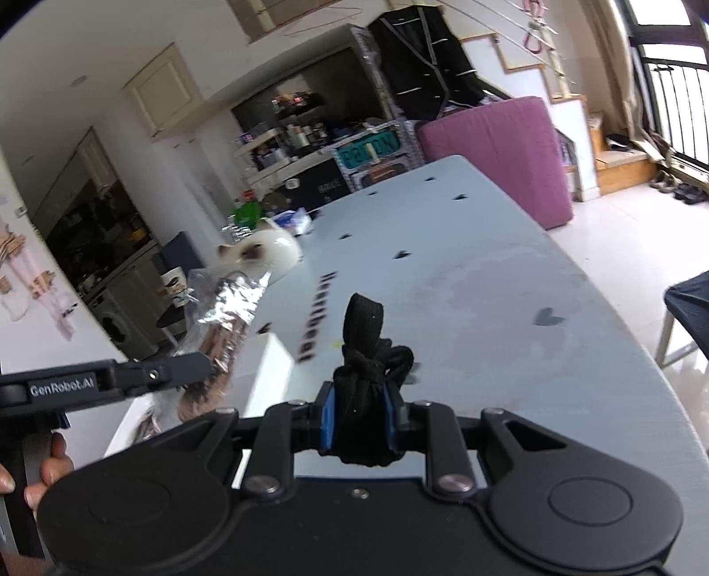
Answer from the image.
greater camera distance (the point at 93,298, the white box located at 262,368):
the point at 93,298
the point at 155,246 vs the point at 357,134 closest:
the point at 357,134
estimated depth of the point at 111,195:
1.9 m
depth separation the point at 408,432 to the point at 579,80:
1.5 m
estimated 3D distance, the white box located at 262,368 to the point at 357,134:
1.7 m
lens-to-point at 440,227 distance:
0.5 m
